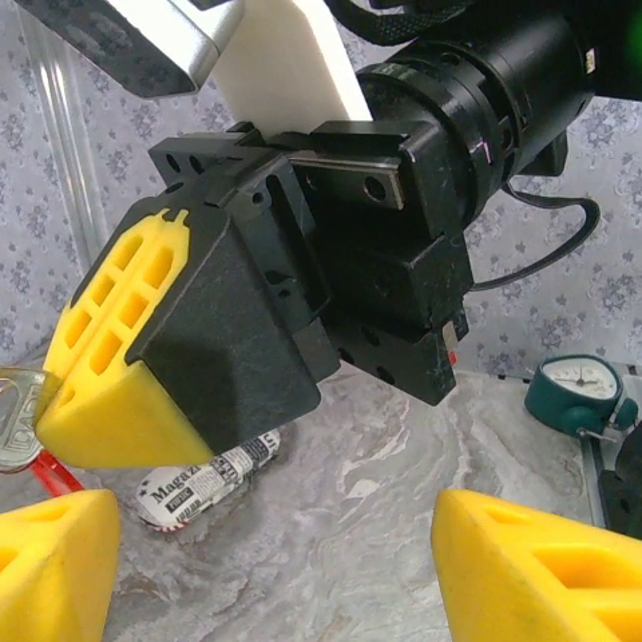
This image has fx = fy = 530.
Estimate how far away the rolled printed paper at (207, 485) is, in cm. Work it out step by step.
Actual size ~ 12.6 cm
Edge pixels: (138, 509), (260, 468)
Apparent size = sqrt((260 - 138)**2 + (509 - 468)**2) = 129 px
Depth = focal length * actual size / apparent size = 530 * 12.6 / 129 = 51.8 cm
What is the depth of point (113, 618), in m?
0.411
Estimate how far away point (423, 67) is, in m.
0.152
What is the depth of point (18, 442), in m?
0.123
